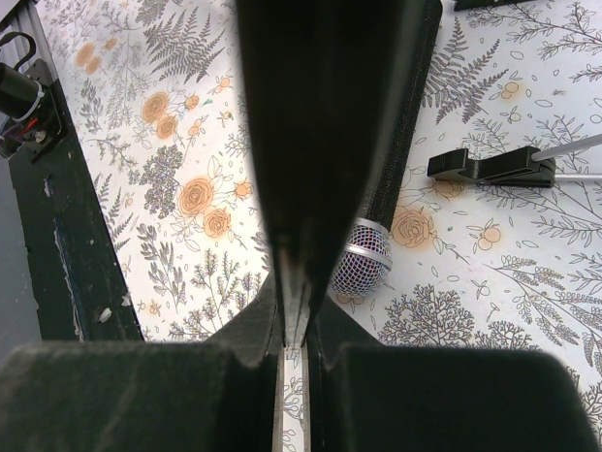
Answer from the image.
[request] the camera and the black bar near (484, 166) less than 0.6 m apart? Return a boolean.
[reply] true
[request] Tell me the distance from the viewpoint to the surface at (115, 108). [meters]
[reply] approximately 0.472 m
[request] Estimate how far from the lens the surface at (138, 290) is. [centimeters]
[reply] approximately 36.2 cm
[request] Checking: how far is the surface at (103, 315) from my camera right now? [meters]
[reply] approximately 0.373 m
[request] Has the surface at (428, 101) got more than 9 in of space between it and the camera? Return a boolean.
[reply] true
